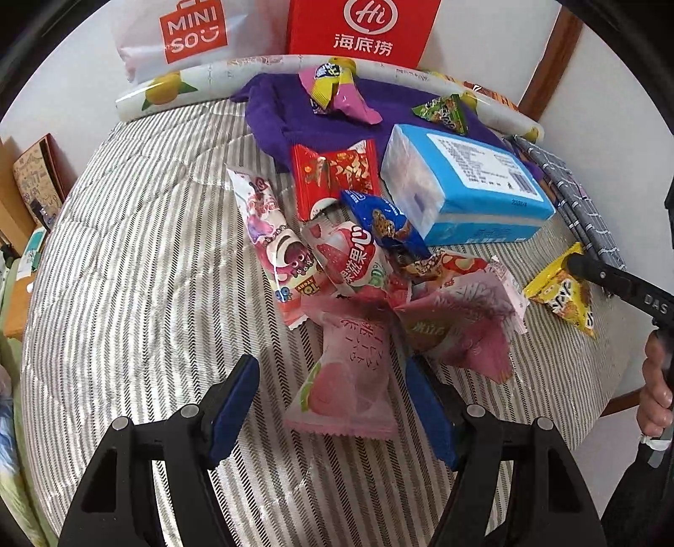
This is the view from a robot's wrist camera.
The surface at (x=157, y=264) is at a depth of 0.148 metres.
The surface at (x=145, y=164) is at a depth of 0.194 metres.
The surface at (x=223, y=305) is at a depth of 0.143 metres.
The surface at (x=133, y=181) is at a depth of 0.180 metres.
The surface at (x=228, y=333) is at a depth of 0.136 metres.
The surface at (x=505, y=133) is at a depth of 0.401 metres.
